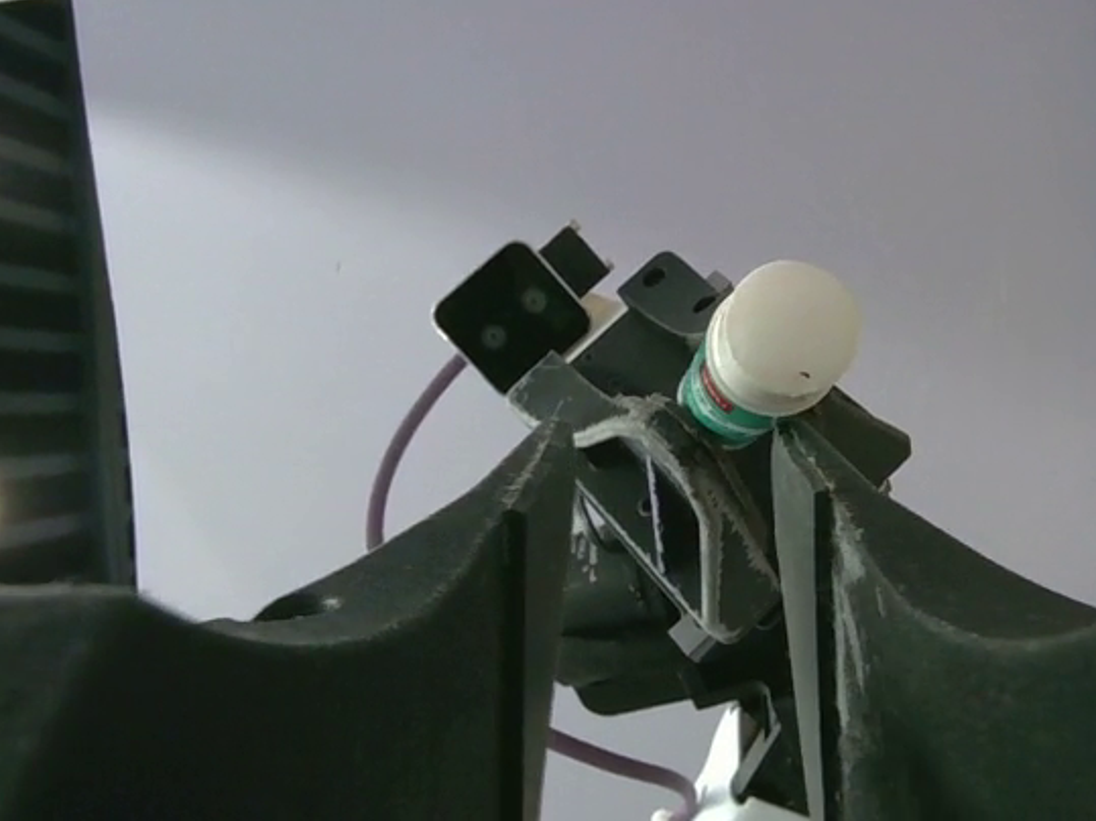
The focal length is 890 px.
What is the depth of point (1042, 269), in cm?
73.4
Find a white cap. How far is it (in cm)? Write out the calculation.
Location: (783, 328)
Edge pixels: (733, 292), (832, 383)
Size in pixels = √((832 - 733)² + (383 - 292)²) = 134 px
True size ≈ 1.8 cm
Depth = focal length · true size / size in pixels = 890 · 1.8 / 134 = 12.0 cm
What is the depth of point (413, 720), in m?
0.077
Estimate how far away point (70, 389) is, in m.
2.219
